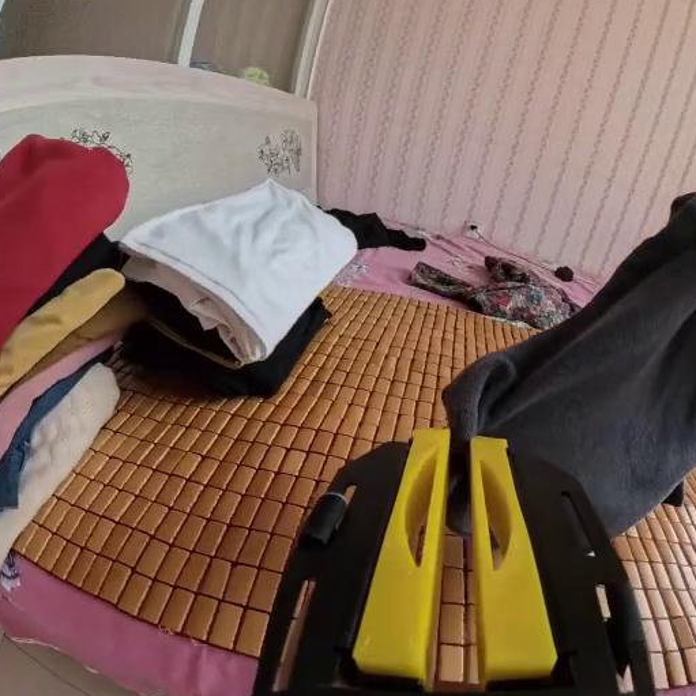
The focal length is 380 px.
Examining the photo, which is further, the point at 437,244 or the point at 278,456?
the point at 437,244

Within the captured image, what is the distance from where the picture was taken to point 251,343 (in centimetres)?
46.6

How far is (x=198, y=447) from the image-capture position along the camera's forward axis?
49.2 cm

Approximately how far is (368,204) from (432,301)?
1.338 metres

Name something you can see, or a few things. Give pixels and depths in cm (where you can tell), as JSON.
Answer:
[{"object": "gray shirt", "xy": [627, 390]}, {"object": "bamboo mat", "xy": [218, 471], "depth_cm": 45.7}]

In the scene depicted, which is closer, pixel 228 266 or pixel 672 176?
pixel 228 266

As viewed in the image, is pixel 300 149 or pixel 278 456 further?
pixel 300 149

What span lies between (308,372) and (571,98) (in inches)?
80.67

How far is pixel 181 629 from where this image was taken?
28.3cm

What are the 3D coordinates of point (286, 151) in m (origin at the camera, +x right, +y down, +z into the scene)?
(-0.337, -0.937, 1.786)

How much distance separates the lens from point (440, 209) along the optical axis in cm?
208.9

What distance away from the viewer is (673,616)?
256 millimetres

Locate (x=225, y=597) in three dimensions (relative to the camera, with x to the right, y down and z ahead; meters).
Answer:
(-0.132, 0.223, 0.313)

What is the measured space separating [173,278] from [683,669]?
73.6 cm

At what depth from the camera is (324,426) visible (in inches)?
21.85

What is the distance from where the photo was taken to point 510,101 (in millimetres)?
1732

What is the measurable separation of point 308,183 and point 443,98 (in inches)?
32.97

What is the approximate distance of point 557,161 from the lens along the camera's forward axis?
5.851 ft
